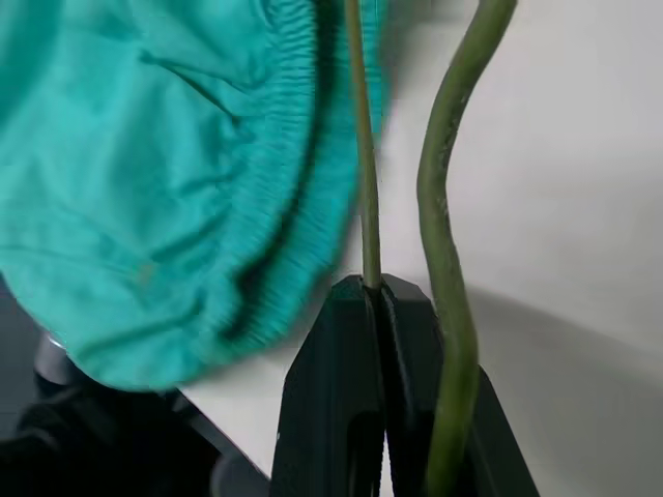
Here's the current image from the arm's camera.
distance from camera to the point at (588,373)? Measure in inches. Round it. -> 4in
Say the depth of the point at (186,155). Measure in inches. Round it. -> 6in
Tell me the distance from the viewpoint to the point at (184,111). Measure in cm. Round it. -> 15cm
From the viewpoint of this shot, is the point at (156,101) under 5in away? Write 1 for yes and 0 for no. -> 0
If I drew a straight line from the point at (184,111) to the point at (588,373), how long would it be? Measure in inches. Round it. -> 6in
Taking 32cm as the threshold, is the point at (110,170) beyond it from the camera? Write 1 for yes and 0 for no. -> 0
